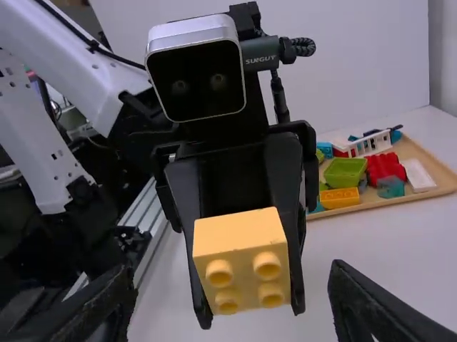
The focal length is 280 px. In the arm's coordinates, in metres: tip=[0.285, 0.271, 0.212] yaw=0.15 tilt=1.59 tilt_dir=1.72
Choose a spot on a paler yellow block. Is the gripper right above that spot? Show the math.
Paler yellow block: pixel (240, 256)
Where the gripper would land: (231, 276)
Offset right in the picture ≈ 0.006 m
Offset up in the picture ≈ 0.000 m
Picture right, in the arm's axes = (cos(yaw), sin(yaw)) = (cos(0.15), sin(0.15)) = (0.989, 0.149)
Picture up, in the arm's axes = (-sin(yaw), cos(yaw)) = (-0.149, 0.989)
Move = offset right × picture right + offset up × picture up = 0.006 × (0.989, 0.149) + 0.000 × (-0.149, 0.989) = (0.006, 0.001) m
Target = tip + move = (0.285, 0.271) + (0.006, 0.001) = (0.291, 0.272) m
Length of the move = √(0.006² + 0.001²) = 0.006 m
Lined up (within 0.02 m)? 0.006 < 0.02, so yes
